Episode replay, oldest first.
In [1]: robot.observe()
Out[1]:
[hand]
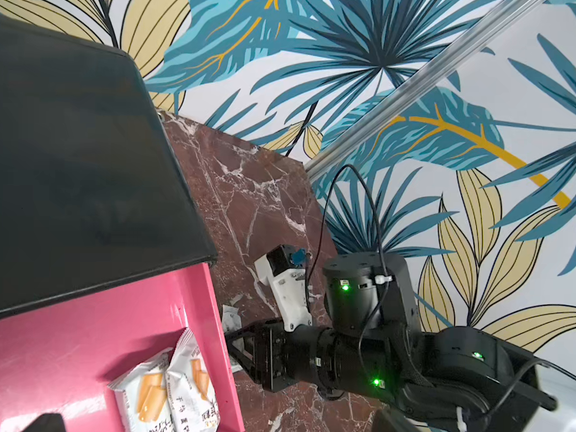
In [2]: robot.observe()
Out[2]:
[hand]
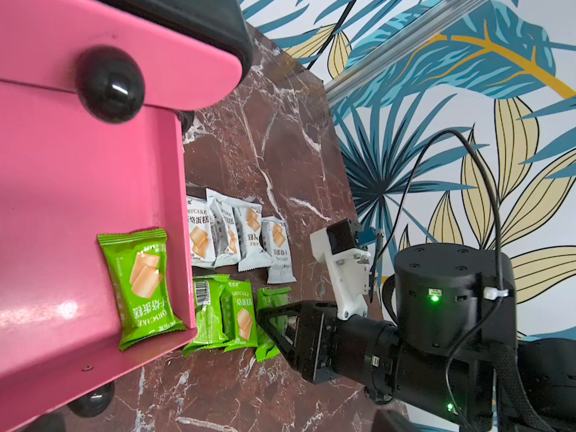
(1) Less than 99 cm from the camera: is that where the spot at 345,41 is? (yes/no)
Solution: Yes.
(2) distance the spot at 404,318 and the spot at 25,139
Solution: Around 28.4 cm.
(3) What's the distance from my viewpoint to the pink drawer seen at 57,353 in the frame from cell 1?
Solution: Around 17.5 cm.
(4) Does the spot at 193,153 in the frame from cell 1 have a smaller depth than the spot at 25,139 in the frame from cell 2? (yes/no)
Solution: No.
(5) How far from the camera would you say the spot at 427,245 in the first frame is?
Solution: Around 74.5 cm.
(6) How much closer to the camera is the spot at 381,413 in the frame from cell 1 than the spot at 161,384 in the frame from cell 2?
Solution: 16.8 cm.
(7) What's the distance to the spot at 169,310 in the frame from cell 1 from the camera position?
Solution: Around 25.2 cm.
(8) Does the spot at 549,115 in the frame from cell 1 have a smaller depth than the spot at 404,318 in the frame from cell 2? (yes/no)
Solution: No.
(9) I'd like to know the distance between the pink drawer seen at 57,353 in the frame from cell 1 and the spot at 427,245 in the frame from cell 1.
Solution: Around 70.9 cm.
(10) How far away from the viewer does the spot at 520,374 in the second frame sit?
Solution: Around 26.4 cm.
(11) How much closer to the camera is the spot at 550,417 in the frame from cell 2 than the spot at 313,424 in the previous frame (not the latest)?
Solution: 25.9 cm.
